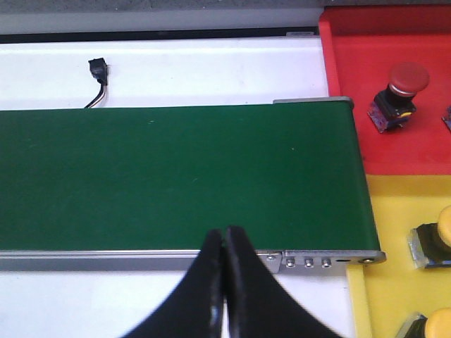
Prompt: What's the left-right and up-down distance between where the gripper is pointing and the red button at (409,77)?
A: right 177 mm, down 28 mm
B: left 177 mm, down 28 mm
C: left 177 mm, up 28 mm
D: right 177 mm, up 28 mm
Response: D

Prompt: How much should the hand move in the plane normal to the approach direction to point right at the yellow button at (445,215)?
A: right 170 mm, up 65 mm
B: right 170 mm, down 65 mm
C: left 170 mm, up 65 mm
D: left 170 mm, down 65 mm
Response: B

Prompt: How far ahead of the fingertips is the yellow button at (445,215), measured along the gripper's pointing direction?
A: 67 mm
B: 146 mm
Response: B

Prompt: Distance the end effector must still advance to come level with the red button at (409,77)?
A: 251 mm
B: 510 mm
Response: A

